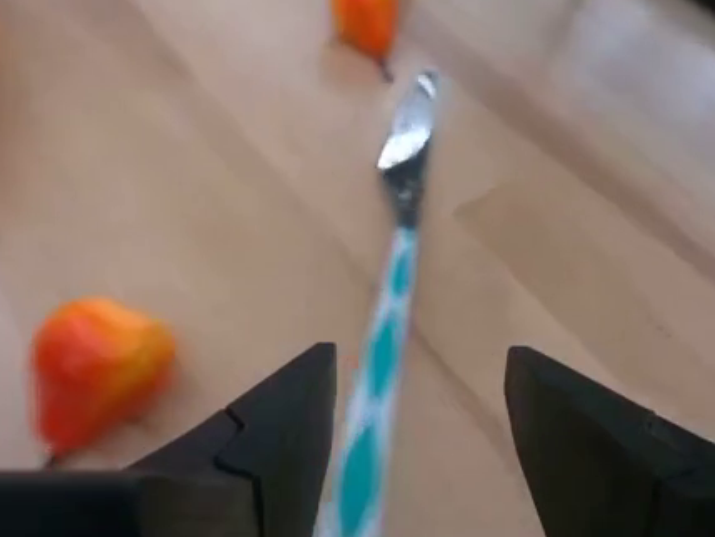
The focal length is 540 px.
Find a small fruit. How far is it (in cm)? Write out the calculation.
Position in the image: (102, 346)
Edges: (58, 308), (125, 418)
Span in pixels = √((125 - 58)² + (418 - 308)²) = 129 px
Real span ≈ 3.0 cm
Depth = focal length × real span / span in pixels = 540 × 3.0 / 129 = 12.6 cm
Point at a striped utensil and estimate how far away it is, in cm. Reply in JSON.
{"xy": [349, 517], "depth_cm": 13.4}
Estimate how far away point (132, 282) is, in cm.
15.6
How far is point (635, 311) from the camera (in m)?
0.200
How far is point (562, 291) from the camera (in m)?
0.197
